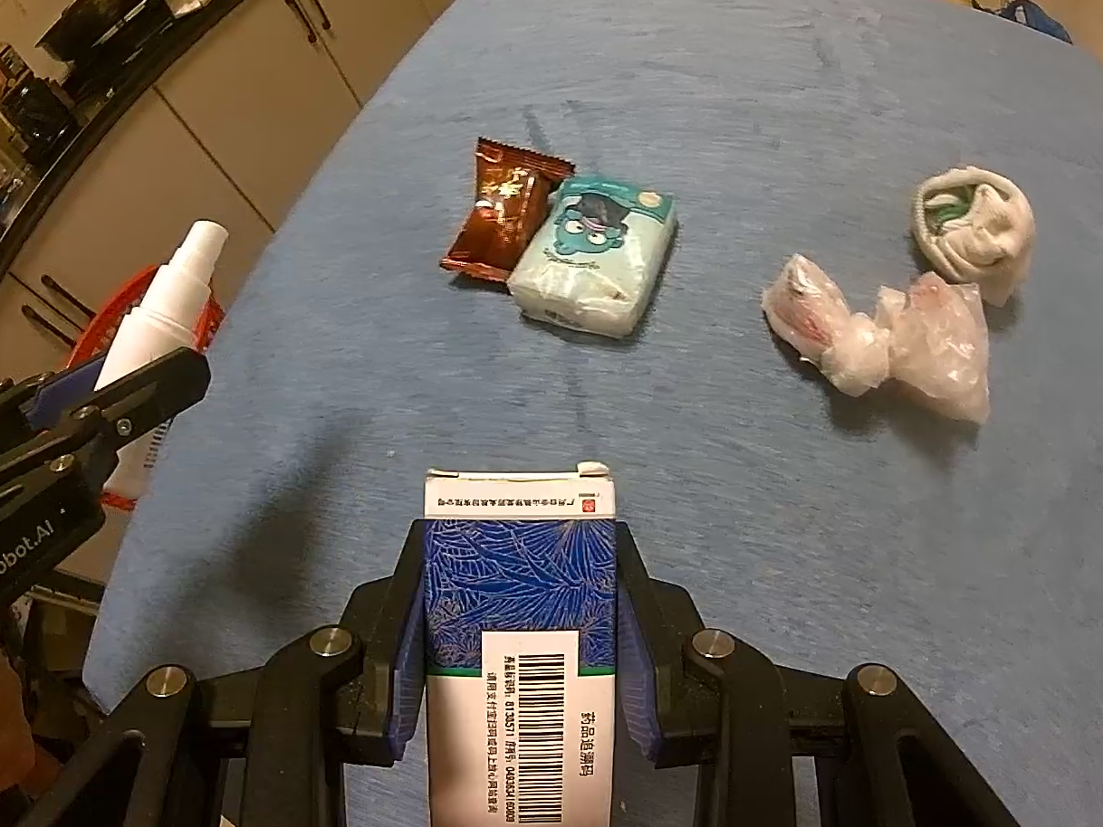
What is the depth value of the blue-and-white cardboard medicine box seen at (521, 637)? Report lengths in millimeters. About 92 millimeters.
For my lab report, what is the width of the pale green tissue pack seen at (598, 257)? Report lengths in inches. About 2.2 inches.
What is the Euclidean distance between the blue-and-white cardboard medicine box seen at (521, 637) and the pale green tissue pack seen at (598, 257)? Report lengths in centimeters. About 17.1 centimeters.
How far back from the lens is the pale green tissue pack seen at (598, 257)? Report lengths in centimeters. About 22.7 centimeters.
